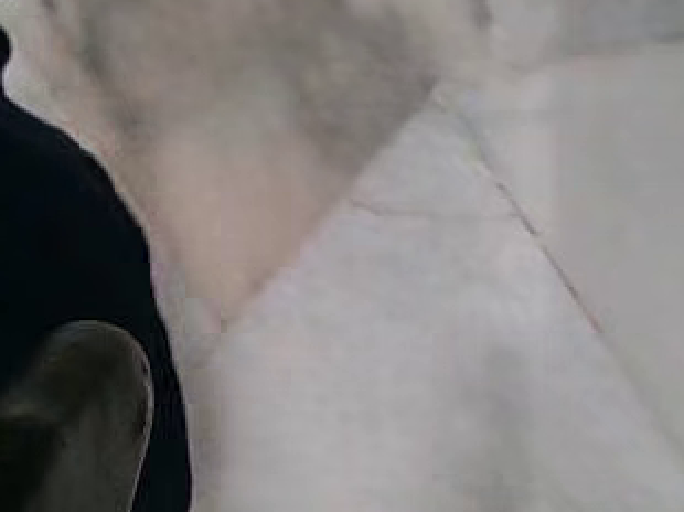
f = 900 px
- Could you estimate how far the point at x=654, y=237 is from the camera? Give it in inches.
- Roughly 24.4in.
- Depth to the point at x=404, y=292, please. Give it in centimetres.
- I'd say 64.4cm.
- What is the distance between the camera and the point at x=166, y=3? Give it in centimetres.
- Approximately 70.2cm.
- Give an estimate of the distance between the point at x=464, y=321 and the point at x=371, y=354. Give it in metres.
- I'd say 0.070m.
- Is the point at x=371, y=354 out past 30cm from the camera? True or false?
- True
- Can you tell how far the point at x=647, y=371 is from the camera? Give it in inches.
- Roughly 24.0in.
